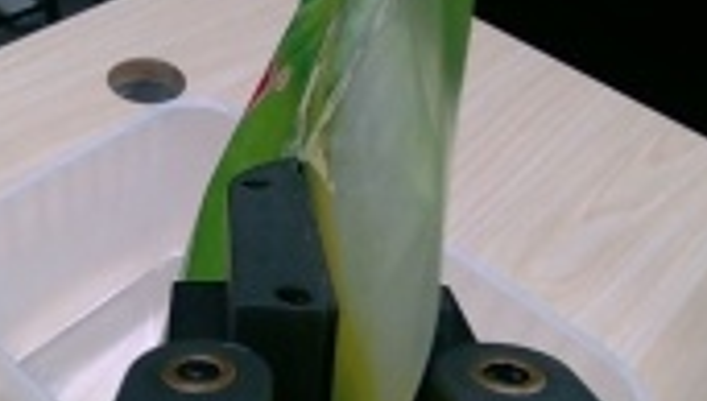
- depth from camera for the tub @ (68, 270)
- 39.5 cm
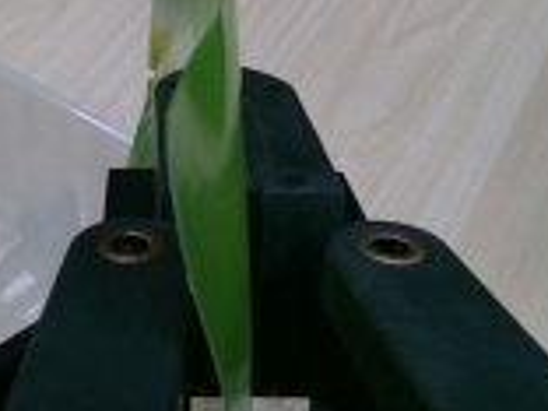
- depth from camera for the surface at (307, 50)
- 39.4 cm
